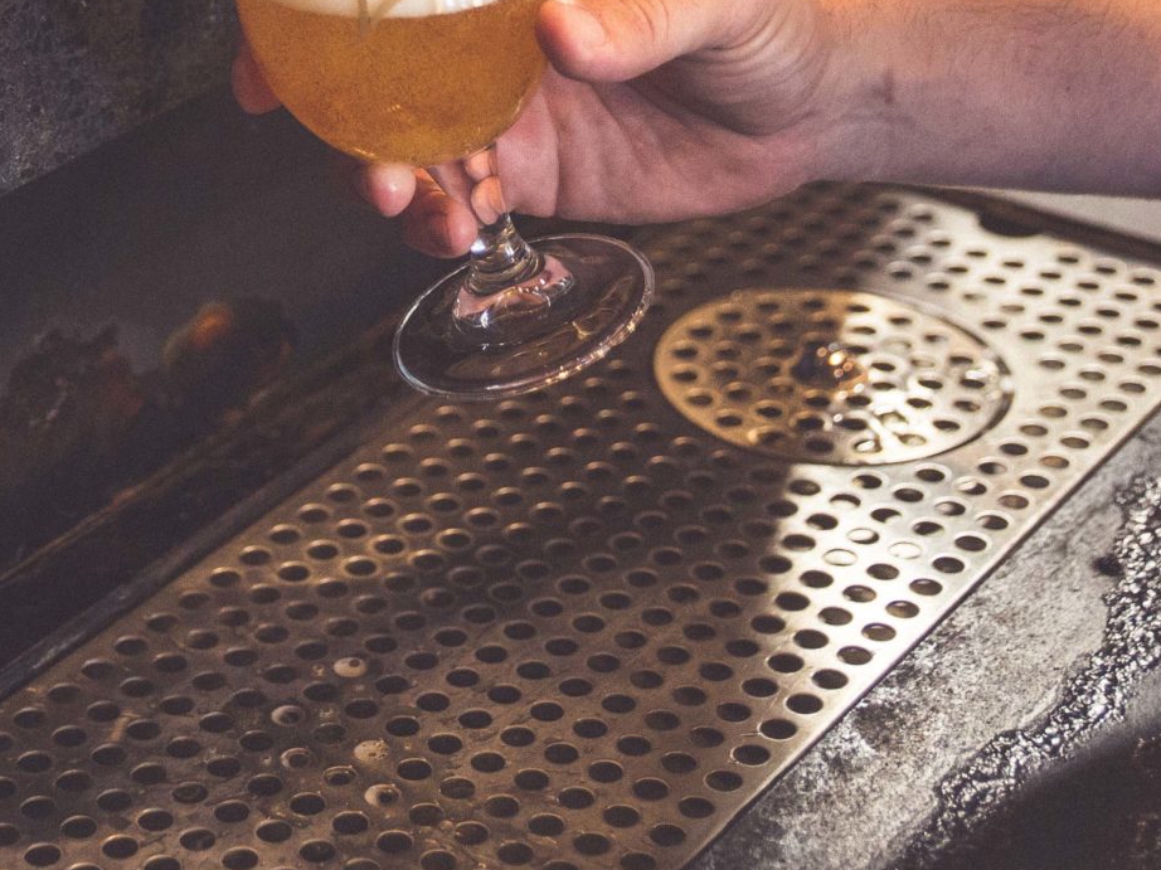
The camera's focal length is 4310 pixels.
[request] please estimate depth for point column 898, row 476
[reply] approx. 108.6cm
[request] Taking depth into account, what's the distance between point column 64, row 61 and the glass foot @ column 525, row 320?
[reply] approx. 13.1cm
[request] please estimate depth for the glass foot @ column 525, row 320
[reply] approx. 105.2cm
[request] Estimate, in the real 3D scene, the distance from point column 898, row 476 to point column 797, row 249.
[reply] approx. 12.9cm
